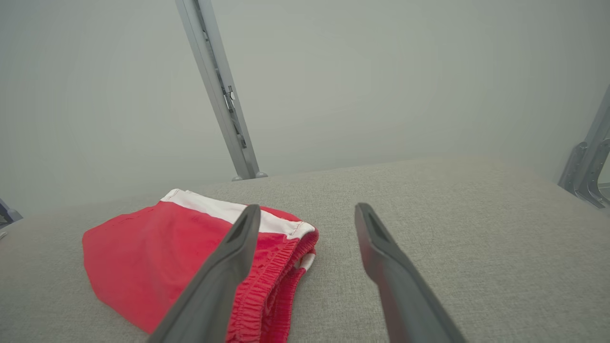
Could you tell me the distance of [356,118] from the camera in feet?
2.137

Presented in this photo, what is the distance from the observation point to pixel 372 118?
0.648 meters

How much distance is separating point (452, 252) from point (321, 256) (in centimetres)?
13.1

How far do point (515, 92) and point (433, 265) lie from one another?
0.634 m

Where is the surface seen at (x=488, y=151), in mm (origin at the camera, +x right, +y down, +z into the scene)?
(529, -110, 661)

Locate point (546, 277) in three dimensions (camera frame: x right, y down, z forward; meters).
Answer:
(0.212, 0.077, 0.195)

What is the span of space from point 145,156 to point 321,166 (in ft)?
1.833

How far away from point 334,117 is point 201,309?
25.48 inches

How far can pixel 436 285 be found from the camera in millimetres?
205

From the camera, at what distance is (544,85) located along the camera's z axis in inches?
22.16

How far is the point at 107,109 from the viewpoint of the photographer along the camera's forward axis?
668 mm

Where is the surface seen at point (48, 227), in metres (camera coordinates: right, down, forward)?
(-0.470, 0.071, 0.413)

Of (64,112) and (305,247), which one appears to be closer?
(305,247)

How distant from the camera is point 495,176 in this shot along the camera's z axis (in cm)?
34.3

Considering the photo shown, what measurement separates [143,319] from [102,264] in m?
0.110

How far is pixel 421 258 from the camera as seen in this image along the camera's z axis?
0.232m

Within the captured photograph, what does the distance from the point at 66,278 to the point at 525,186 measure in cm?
61.1

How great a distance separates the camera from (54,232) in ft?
1.276

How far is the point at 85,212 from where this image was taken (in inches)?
17.57

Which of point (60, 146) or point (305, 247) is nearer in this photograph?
point (305, 247)

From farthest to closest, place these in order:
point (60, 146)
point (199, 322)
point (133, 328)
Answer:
point (60, 146) → point (133, 328) → point (199, 322)

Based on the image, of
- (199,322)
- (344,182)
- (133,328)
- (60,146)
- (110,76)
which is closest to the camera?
(199,322)
